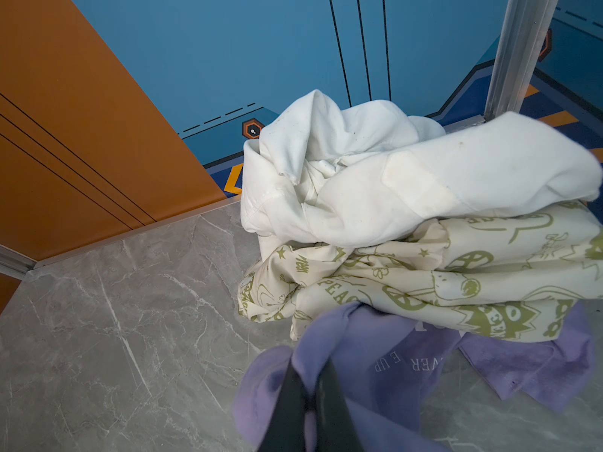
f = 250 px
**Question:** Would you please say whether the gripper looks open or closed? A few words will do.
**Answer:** Closed, or nearly so

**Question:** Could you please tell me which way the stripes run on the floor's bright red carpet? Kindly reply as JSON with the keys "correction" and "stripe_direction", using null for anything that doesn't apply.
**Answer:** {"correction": "The floor isn't bright red carpet; it is a grey, marble-look surface with pale veins.", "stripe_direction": null}

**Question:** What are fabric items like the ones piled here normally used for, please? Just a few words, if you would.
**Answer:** Most likely wearing, as clothing

**Question:** Tell me the distance between the camera and the aluminium corner post @ x=518, y=59.
**Answer:** 0.38 m

